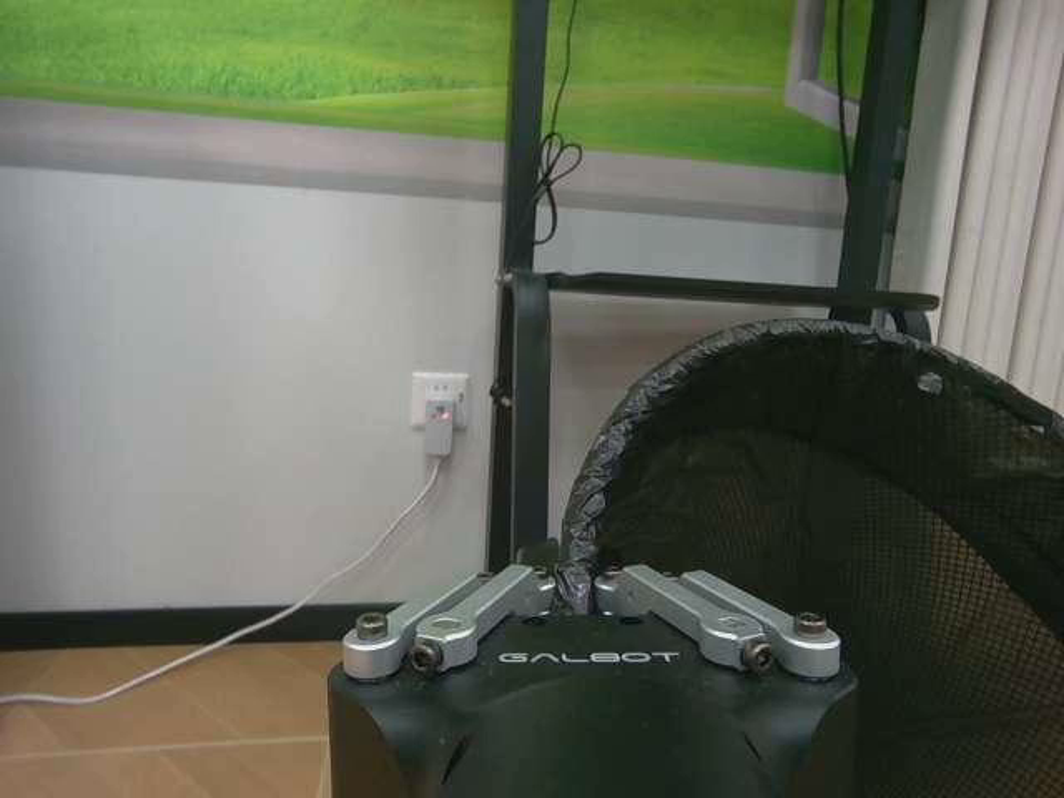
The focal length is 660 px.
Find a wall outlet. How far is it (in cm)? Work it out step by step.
Position in the image: (429, 386)
Endpoints: (411, 400), (467, 400)
Span in the image = 467 - 411 = 56 px
Physical span ~ 8.5 cm
Distance = focal length * physical span / span in the image = 660 * 8.5 / 56 = 100.2 cm
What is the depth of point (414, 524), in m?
1.035
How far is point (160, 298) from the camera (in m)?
0.912
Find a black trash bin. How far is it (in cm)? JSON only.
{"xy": [843, 469], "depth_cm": 26.5}
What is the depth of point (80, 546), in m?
0.956
